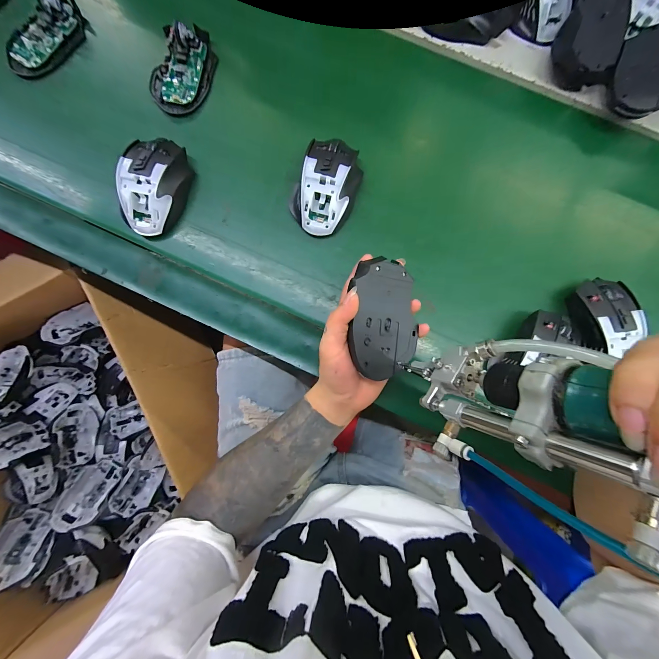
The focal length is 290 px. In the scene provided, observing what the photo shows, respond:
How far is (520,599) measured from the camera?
0.24m

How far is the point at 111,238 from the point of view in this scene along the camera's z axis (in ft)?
1.12

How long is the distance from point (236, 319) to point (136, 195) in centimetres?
17.8

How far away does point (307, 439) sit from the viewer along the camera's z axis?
30.1 centimetres

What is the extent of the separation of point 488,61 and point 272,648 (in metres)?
0.64

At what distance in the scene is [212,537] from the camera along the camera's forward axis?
28.9 centimetres

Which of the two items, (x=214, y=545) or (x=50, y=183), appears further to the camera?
(x=50, y=183)

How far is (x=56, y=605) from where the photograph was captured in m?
0.50

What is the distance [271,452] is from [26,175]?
451mm

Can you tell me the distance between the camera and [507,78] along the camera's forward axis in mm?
375

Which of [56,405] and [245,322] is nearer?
[245,322]

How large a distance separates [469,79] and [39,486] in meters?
0.97

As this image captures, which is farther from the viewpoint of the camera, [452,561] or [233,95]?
[233,95]

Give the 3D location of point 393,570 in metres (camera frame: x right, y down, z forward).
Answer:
(0.063, 0.236, 0.279)

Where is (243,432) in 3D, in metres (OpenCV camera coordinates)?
(-0.119, 0.141, 0.395)

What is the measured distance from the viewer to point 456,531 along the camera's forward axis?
0.32m

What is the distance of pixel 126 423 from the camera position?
1.883 ft

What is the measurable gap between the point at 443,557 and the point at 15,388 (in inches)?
28.87

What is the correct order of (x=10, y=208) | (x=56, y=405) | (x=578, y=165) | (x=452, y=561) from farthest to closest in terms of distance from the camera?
1. (x=56, y=405)
2. (x=578, y=165)
3. (x=10, y=208)
4. (x=452, y=561)

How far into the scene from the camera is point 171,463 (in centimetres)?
46.7

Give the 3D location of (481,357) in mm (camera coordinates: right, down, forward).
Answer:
(110, 20, 207)

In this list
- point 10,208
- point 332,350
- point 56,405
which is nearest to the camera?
point 332,350

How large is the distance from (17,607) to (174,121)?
790 millimetres
